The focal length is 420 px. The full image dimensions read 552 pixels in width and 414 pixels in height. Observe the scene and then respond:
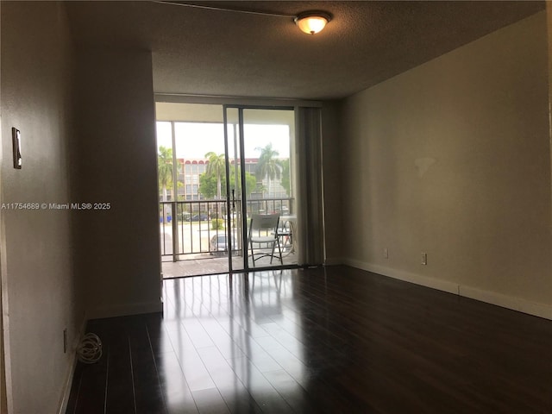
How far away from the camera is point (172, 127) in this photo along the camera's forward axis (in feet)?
22.4

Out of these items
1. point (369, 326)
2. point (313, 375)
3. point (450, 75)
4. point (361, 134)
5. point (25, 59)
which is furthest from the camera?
point (361, 134)

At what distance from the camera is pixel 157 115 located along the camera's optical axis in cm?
644

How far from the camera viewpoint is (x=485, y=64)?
344cm

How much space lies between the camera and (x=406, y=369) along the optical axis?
224cm

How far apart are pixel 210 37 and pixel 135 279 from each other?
2073 mm

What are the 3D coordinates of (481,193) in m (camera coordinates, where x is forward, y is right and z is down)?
(3.53, 1.75, -0.11)

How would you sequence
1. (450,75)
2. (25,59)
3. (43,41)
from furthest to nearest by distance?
1. (450,75)
2. (43,41)
3. (25,59)

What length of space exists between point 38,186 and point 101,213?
195 centimetres

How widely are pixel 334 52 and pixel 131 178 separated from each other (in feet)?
6.83

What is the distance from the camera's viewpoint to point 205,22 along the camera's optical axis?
2.95 meters

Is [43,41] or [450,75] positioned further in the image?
[450,75]

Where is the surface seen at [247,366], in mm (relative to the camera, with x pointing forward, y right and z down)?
(2367, -165, 906)

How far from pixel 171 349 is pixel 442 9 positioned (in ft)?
9.56

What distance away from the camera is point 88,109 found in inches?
134

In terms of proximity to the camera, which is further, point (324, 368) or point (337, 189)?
point (337, 189)

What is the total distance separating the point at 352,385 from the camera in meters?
2.08

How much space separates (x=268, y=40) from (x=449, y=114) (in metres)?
1.81

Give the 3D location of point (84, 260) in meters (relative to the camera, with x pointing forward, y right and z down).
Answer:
(3.37, -1.55, 0.44)

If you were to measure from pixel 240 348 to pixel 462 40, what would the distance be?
3038 millimetres

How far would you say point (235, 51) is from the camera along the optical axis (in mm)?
3541

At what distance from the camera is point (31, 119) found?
58.8 inches

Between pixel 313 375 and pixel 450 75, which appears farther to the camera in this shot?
pixel 450 75
